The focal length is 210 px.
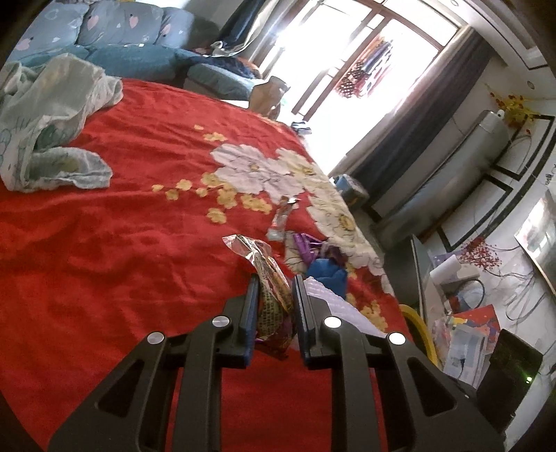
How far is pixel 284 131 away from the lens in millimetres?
557

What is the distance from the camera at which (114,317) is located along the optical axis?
109 millimetres

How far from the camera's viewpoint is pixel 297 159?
47.2 cm

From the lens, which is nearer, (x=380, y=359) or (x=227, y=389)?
(x=380, y=359)

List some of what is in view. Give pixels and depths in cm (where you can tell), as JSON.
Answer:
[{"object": "crinkled snack wrapper", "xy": [269, 278], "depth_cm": 12.1}, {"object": "red bedspread", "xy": [122, 243], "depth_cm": 14.4}, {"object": "pale crumpled cloth", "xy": [52, 122]}]

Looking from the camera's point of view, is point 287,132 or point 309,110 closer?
point 287,132

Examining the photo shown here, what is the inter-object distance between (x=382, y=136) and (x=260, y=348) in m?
2.111

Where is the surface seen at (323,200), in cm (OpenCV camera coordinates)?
(8.9, -5.3, 39.3)

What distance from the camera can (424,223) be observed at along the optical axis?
1639mm

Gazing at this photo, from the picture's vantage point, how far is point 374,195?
2.016 m

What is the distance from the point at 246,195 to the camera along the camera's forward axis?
11.07 inches

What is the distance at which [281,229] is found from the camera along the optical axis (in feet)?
0.838

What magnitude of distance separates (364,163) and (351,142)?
0.316m

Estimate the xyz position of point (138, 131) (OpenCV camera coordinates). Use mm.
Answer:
(-201, -141, 240)

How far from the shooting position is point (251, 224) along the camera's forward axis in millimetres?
251

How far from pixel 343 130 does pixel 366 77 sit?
0.846 meters

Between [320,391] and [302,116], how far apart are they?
2.608 meters

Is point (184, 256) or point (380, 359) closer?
point (380, 359)
